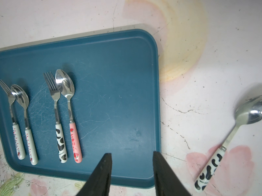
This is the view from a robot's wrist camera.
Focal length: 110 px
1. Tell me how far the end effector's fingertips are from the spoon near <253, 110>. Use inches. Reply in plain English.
7.3 in away.
